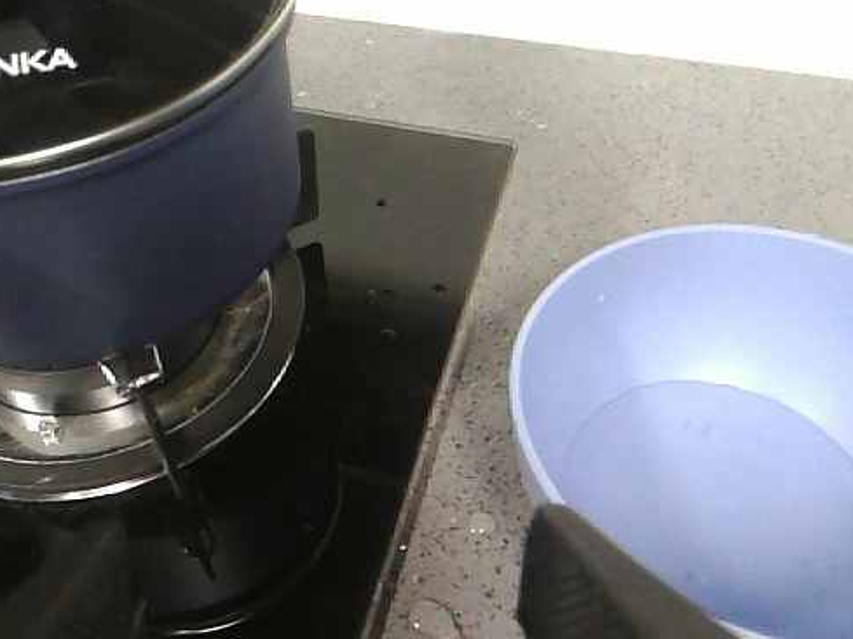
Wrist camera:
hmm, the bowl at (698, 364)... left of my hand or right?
Should be right.

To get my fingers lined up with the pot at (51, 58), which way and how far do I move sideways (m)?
Roughly 0.072 m to the left.

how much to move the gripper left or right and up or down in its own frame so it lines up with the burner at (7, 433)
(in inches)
Move the gripper 4.7 in to the left and 2.9 in down.

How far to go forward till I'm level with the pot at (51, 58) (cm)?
14.0 cm along the approach axis.

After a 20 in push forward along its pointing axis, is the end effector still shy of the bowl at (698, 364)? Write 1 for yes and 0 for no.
0

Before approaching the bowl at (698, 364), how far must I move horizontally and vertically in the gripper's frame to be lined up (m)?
In the end effector's frame, pointing the fingers straight at the bowl at (698, 364) calls for a shift of 0.135 m to the right and 0.046 m down.

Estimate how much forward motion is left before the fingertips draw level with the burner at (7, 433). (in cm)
19.1 cm along the approach axis.

